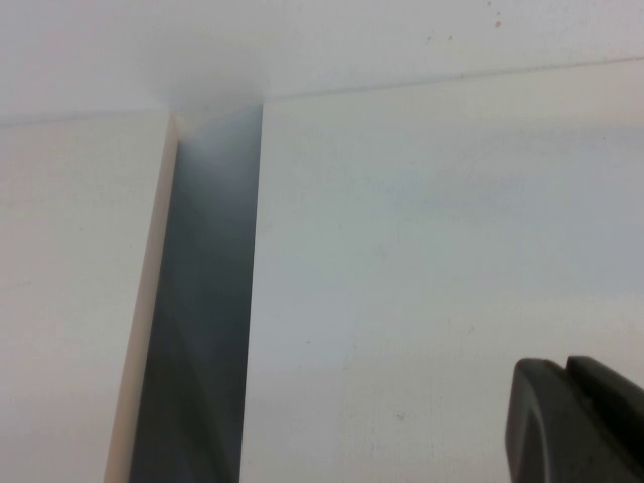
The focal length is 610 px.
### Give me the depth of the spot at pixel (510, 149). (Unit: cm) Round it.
48 centimeters.

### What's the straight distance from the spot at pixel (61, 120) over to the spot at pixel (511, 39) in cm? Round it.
44 centimeters.

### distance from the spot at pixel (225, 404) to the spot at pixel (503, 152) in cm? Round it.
50 centimeters.

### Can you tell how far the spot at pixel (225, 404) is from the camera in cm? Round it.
79 centimeters.

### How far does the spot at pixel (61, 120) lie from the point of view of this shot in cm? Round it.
61 centimeters.

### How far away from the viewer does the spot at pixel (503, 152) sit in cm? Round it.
48 centimeters.

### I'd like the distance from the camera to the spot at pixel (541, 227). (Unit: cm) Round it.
40 centimeters.

